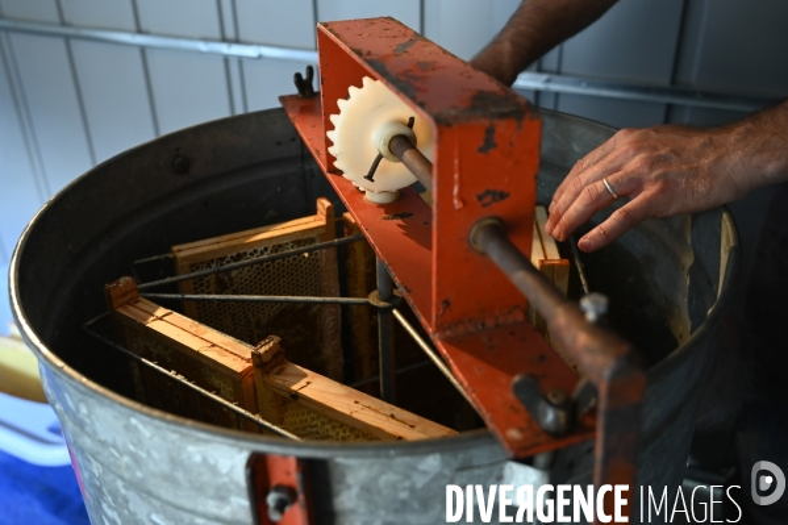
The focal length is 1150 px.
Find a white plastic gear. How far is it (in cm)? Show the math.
Pixel: (362, 132)
Endpoints: (365, 76), (382, 203)
Size in pixels = √((382 - 365)² + (203 - 76)²) = 128 px
Real size ≈ 11.0 cm
Distance = focal length · real size / size in pixels = 1150 · 11.0 / 128 = 98.8 cm
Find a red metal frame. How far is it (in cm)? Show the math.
Pixel: (458, 200)
Endpoints: (375, 19), (541, 449)
Size in pixels = √((541 - 375)² + (449 - 19)²) = 461 px
Real size ≈ 34.4 cm
Distance = focal length · real size / size in pixels = 1150 · 34.4 / 461 = 85.8 cm
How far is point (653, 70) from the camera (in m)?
1.367
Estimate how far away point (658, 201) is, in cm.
99.5
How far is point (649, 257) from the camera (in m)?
1.182
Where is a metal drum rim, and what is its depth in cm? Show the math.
Pixel: (287, 445)
Endpoints: (29, 345), (718, 319)
Size in pixels = √((718 - 29)² + (345 - 319)²) = 689 px
Real size ≈ 49.2 cm
Distance = focal length · real size / size in pixels = 1150 · 49.2 / 689 = 82.1 cm
